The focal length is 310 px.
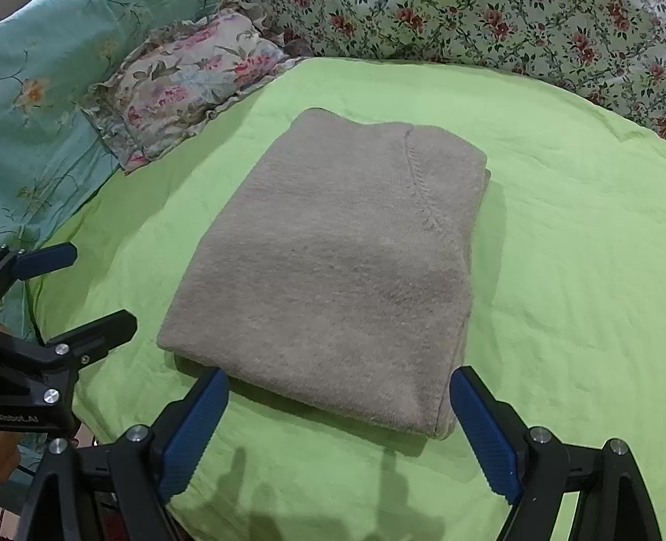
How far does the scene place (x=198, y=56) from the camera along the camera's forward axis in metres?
0.47

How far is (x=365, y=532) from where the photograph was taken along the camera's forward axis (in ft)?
0.48

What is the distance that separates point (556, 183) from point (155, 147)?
2.147ft

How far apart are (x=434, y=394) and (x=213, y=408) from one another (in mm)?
114

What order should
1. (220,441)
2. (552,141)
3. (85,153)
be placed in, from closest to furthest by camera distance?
(220,441) → (552,141) → (85,153)

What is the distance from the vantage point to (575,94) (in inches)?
12.72

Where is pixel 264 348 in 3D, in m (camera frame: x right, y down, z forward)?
(-0.045, 0.051, 0.198)

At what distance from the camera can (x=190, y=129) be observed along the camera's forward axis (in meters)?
0.52

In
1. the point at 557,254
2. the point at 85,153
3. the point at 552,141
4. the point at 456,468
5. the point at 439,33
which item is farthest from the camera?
the point at 85,153

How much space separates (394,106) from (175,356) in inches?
16.08

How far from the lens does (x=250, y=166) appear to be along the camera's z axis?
0.40 metres

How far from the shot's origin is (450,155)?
0.26 m

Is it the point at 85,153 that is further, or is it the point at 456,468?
the point at 85,153

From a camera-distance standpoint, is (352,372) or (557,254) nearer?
(352,372)

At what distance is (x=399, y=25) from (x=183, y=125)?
1.426ft

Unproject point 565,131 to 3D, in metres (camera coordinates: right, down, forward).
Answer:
(0.310, -0.194, 0.303)

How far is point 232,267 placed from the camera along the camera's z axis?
0.23m

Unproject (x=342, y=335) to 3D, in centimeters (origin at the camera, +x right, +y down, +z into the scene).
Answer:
(0.6, 4.1, 19.2)

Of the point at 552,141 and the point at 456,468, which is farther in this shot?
the point at 552,141

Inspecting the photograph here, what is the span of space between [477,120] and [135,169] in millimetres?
603

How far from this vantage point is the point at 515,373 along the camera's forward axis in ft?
0.61

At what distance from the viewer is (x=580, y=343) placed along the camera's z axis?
0.18 meters

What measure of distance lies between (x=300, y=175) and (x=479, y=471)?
0.902ft
